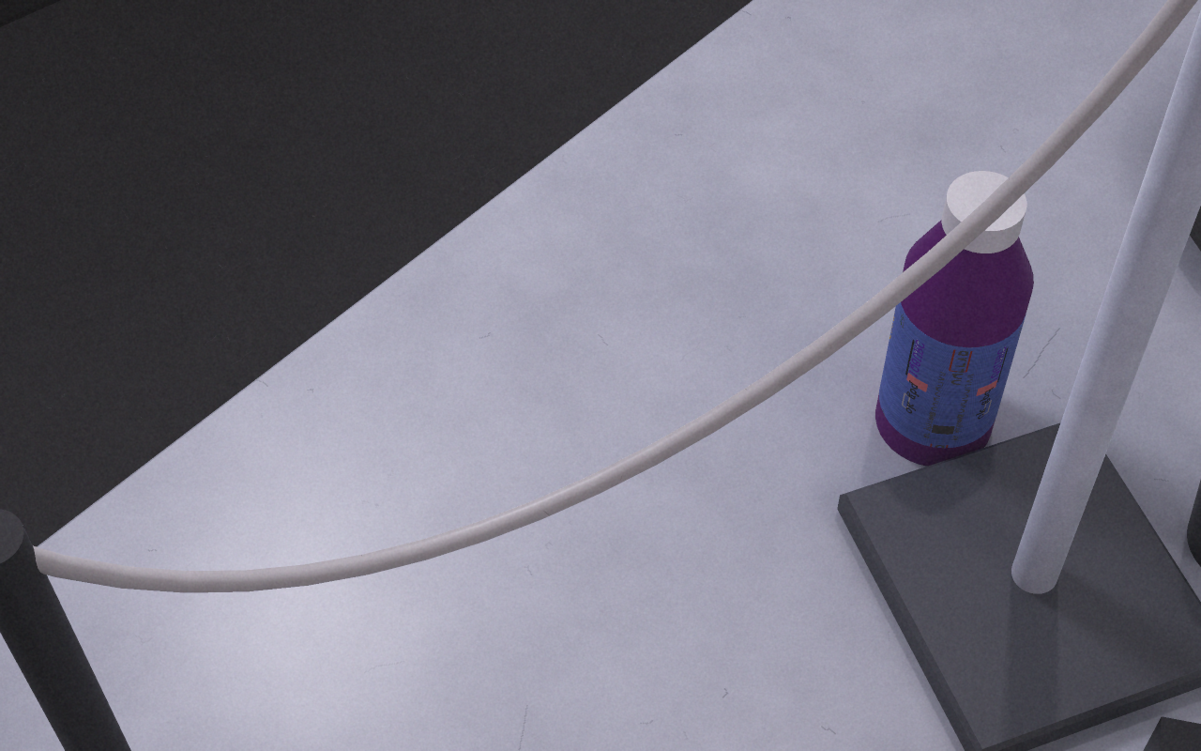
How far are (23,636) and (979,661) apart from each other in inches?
14.85

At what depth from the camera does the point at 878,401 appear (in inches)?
31.96

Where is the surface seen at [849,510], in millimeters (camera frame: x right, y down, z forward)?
(103, 56, 778)

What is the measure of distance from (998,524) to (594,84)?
1.401 m

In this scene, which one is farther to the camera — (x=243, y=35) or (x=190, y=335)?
(x=243, y=35)

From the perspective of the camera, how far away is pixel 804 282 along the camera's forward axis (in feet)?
2.845

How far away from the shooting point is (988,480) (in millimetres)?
785

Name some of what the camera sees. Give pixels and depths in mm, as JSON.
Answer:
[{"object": "bottle", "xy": [956, 333], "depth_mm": 732}]

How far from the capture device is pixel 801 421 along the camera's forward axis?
0.821 metres

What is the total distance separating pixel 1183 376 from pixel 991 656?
0.181m

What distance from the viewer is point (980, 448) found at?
808mm

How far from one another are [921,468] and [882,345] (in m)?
0.077

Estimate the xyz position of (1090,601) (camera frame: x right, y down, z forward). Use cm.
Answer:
(19.6, 9.0, 75.1)

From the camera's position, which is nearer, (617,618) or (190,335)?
(617,618)

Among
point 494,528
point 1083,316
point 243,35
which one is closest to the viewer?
point 494,528

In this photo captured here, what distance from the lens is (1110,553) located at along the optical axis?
76.4 cm

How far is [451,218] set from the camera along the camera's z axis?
199.2 cm

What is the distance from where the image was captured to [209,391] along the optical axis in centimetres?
185.9
